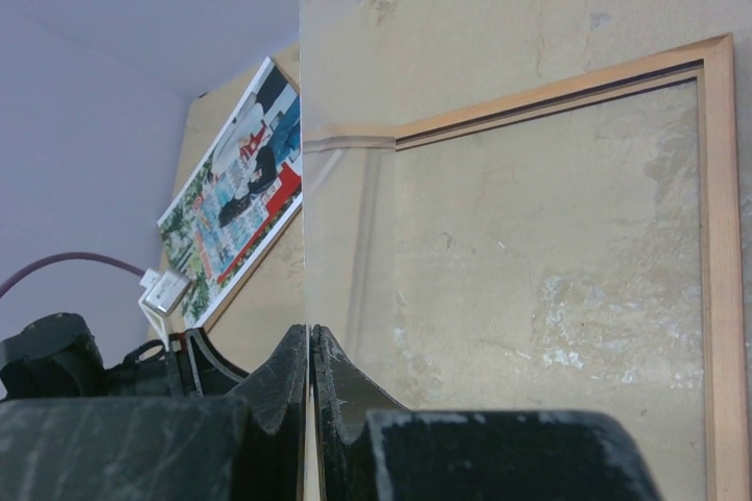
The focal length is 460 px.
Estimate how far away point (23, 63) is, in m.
0.760
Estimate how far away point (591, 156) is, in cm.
37.4
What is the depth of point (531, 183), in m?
0.405
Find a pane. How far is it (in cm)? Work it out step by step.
Location: (547, 204)
Endpoints: (396, 297), (700, 291)
Apparent size = sqrt((700 - 396)**2 + (297 - 291)**2) = 304 px
True size ~ 24.7 cm
Depth = focal length * true size / apparent size = 460 * 24.7 / 304 = 37.4 cm
